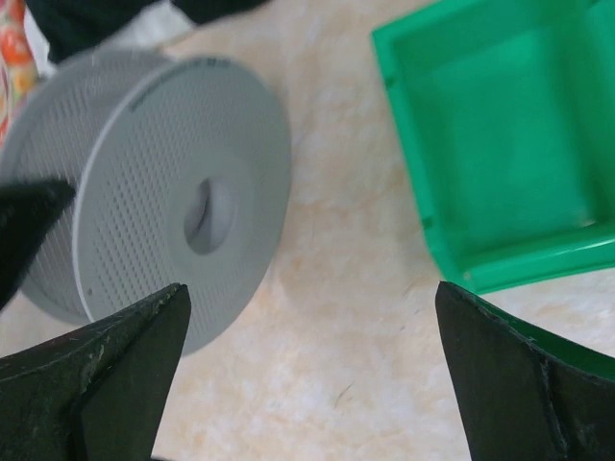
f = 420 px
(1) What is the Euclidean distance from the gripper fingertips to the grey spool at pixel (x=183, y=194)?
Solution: 4.8 inches
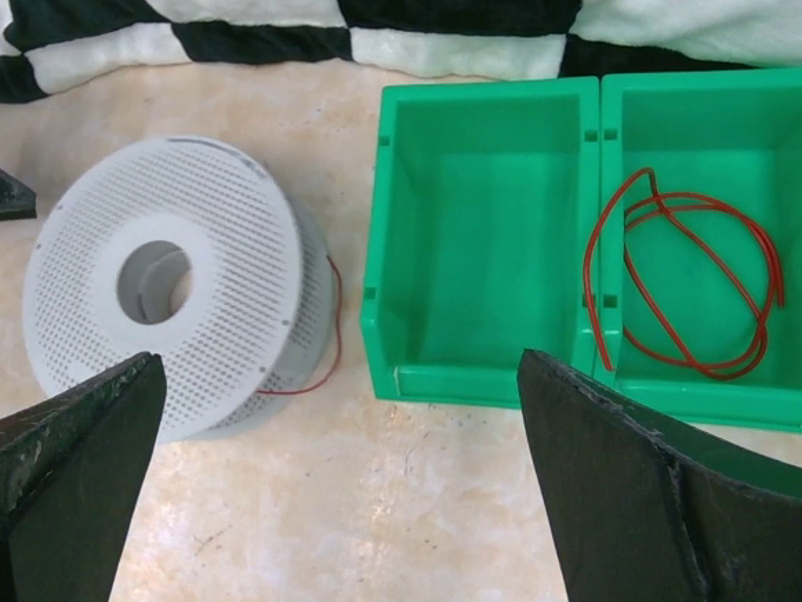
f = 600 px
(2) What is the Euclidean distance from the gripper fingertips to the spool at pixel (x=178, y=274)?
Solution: 11.3 inches
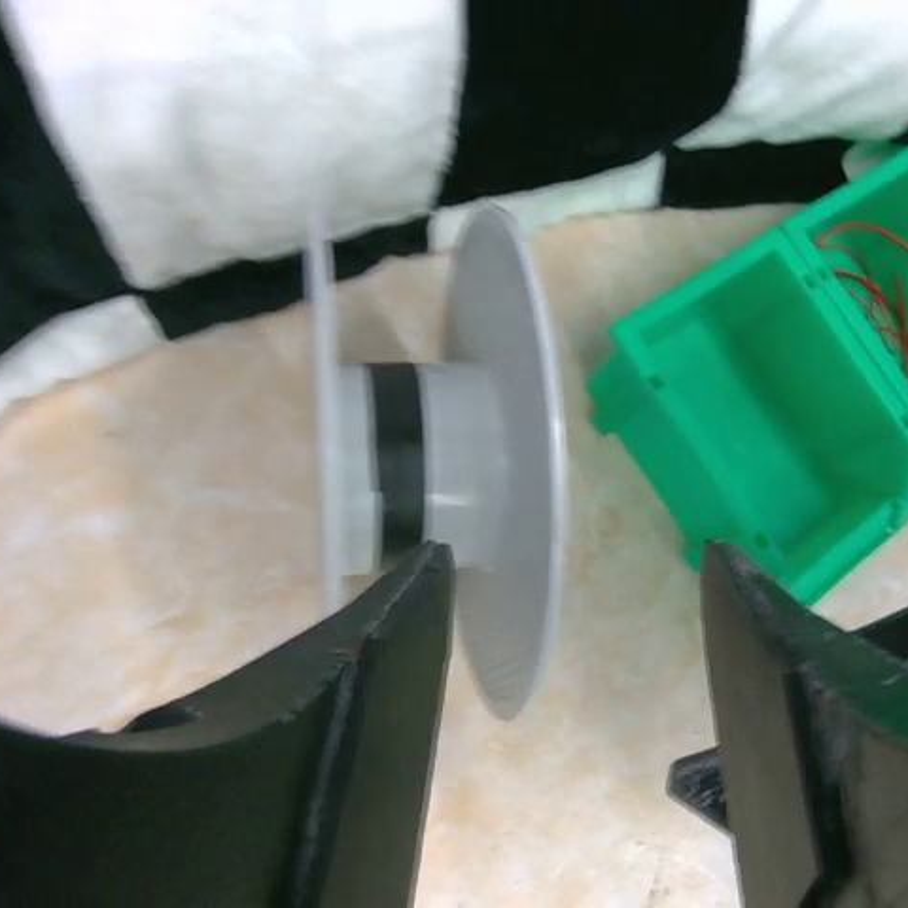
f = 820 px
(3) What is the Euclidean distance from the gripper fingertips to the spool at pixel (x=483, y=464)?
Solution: 6.2 inches
